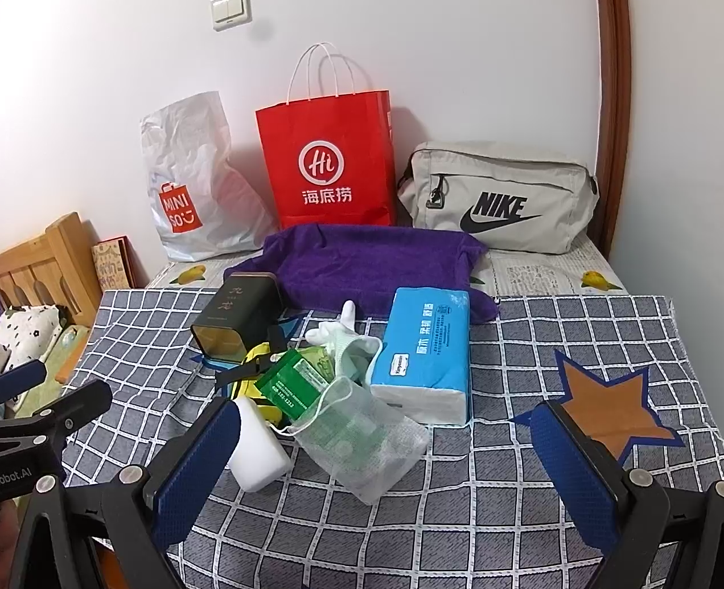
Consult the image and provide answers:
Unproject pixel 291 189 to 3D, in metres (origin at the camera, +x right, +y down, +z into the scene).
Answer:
(-0.137, -0.201, 0.647)

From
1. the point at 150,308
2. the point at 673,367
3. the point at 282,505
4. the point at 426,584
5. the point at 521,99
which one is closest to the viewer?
the point at 426,584

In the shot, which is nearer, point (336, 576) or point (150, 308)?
point (336, 576)

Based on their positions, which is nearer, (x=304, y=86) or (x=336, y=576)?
(x=336, y=576)

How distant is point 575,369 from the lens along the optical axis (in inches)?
13.82

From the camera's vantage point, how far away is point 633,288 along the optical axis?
1.956 feet

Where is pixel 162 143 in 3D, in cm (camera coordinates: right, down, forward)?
(-36.2, -27.0, 51.4)

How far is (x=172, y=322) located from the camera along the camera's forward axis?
1.680ft

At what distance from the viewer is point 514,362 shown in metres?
0.375

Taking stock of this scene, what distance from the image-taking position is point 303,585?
202 mm

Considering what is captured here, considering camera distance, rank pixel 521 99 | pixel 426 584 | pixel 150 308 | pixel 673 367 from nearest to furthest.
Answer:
pixel 426 584, pixel 673 367, pixel 150 308, pixel 521 99

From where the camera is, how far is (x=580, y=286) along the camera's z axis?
474 millimetres

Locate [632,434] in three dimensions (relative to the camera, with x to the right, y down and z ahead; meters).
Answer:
(0.268, 0.140, 0.253)

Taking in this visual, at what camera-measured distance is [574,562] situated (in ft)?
0.594

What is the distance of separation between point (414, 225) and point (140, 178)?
73.2 cm

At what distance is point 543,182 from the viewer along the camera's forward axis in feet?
1.767

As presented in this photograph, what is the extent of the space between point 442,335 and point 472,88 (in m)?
0.547

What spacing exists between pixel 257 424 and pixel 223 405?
219mm

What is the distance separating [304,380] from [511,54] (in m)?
0.706

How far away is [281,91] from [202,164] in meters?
0.242

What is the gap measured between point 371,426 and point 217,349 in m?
0.233

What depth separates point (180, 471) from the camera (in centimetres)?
7.0

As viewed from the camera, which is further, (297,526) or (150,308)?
(150,308)
